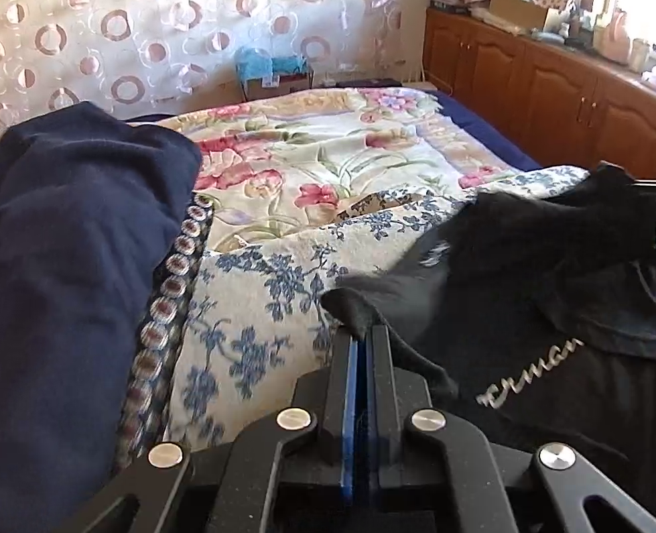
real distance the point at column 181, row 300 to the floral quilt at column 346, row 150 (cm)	87.7
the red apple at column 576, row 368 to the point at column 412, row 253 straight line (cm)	No red apple visible.
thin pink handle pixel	Can't see any thin pink handle.
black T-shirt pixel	column 607, row 365
